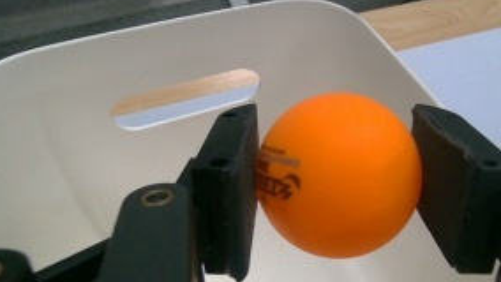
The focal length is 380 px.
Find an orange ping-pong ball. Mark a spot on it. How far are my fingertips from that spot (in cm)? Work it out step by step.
Where the fingertips would meet: pixel (327, 152), depth ≈ 10.8 cm
Orange ping-pong ball: pixel (339, 173), depth ≈ 9.2 cm
Ahead = object depth - fingertip depth = 9.2 - 10.8 = -1.6 cm
Right of the fingertips ≈ 0.2 cm
Down from the fingertips ≈ 0.6 cm
Total distance = √(ahead² + right² + down²) = √((-1.6)² + 0.2² + 0.6²) = 1.7 cm
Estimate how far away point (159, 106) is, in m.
0.34
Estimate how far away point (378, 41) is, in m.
0.18
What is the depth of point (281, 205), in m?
0.10
